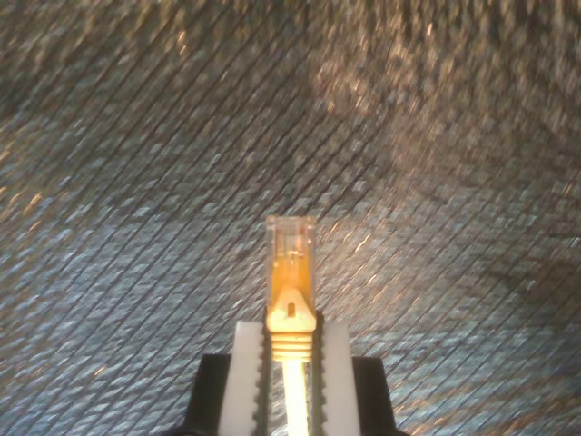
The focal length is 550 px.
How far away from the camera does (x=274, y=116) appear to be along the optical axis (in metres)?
0.29

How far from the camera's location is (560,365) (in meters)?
0.32

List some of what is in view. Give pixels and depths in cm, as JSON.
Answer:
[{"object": "black mat", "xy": [136, 181], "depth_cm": 29.8}]

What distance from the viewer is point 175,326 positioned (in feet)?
1.04

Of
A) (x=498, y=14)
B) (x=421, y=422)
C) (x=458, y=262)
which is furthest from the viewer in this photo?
(x=458, y=262)

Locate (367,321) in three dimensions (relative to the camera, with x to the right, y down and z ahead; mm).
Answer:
(40, 60, 315)

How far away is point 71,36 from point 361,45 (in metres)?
0.14

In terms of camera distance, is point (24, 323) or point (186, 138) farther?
point (24, 323)

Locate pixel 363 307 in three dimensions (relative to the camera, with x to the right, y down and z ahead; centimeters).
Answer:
(3.8, 5.2, 31.3)

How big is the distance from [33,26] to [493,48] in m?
0.23

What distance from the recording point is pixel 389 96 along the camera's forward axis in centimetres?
28.6

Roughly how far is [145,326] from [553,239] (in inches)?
9.15

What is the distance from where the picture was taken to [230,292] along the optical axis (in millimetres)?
312

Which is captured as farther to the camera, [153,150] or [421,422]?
[153,150]

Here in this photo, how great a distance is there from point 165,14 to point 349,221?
142 mm

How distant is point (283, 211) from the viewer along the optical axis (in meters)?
0.30

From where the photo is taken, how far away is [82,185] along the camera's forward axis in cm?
30.0

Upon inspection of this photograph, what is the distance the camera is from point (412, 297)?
1.024 ft
